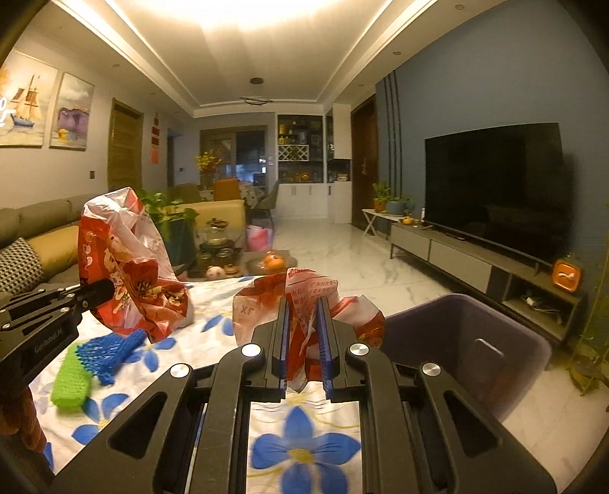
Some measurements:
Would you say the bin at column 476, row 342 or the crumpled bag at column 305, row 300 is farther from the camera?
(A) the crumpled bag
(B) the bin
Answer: B
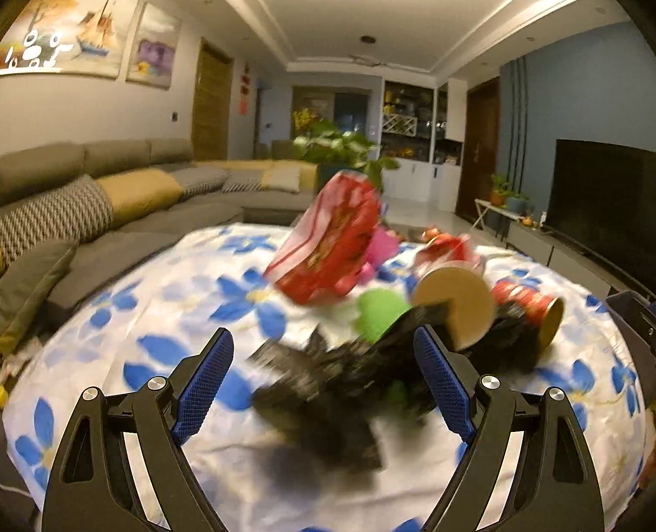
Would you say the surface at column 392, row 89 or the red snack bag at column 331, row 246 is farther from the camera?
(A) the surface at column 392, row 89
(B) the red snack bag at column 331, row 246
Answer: A
